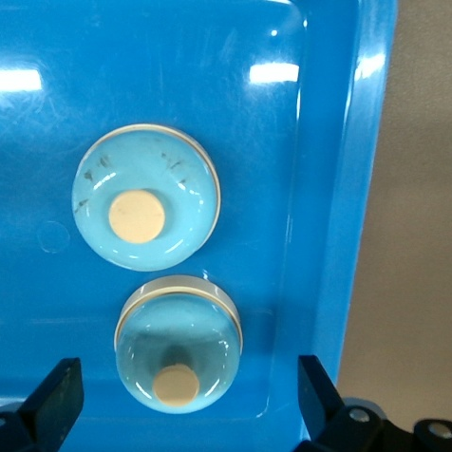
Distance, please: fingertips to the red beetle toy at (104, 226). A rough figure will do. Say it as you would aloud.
not in this picture
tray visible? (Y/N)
Y
